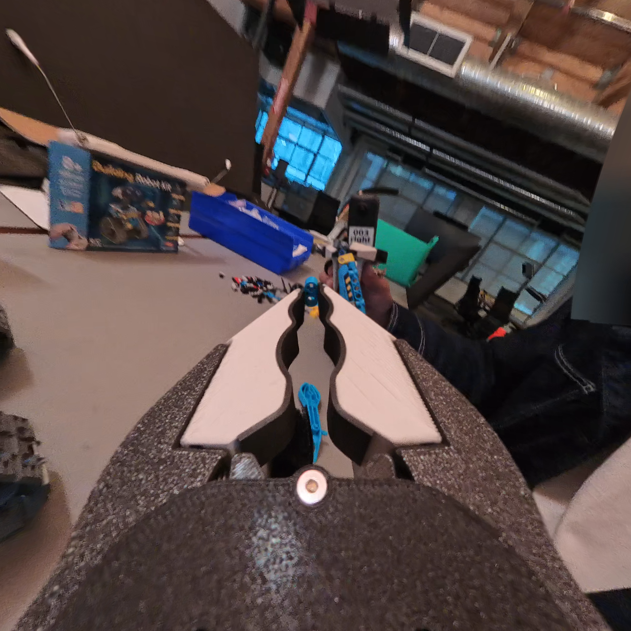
[request] From where this photo was taken, how far away is the spot at pixel column 72, row 188 in inches?
[reply] 13.0 inches
[request] The spot at pixel column 106, row 52 is how far from the camera in inches?
[reply] 13.4 inches
[request] I'd like the distance from the camera to the spot at pixel column 84, row 472. Report lengths in inches.
[reply] 6.3 inches
